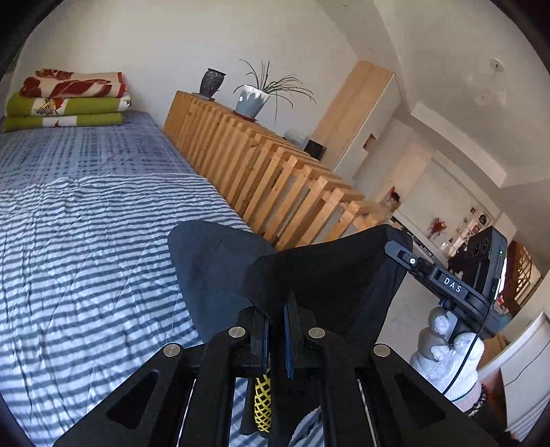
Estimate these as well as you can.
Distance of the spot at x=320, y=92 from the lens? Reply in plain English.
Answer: That's 226.2 cm.
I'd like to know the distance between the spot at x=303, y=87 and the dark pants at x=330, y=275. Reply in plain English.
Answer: Estimated: 258.2 cm.
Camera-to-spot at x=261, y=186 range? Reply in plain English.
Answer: Somewhere near 63.4 cm.
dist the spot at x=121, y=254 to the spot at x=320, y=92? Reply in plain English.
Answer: ~282.0 cm
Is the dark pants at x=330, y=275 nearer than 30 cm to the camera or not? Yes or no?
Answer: Yes.
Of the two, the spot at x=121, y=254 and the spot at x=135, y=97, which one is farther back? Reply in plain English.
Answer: The spot at x=135, y=97 is further.
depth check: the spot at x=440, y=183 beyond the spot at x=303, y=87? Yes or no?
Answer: Yes.
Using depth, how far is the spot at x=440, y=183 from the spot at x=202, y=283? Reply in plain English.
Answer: It's about 475.1 cm.
